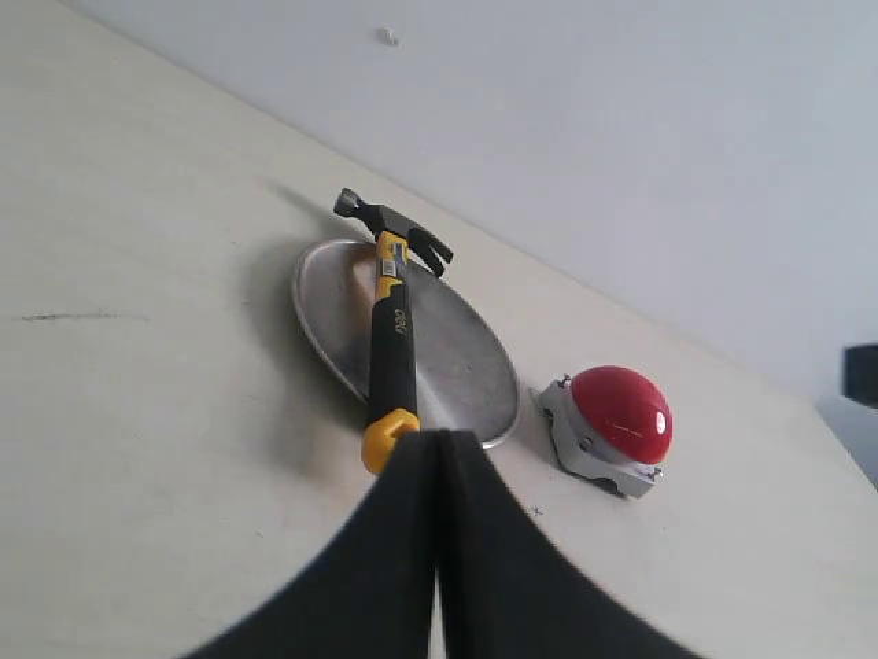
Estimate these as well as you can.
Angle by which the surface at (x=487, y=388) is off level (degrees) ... 17
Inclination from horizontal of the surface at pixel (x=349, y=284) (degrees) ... 8
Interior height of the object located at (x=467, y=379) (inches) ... 0.6
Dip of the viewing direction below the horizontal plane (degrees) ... 29
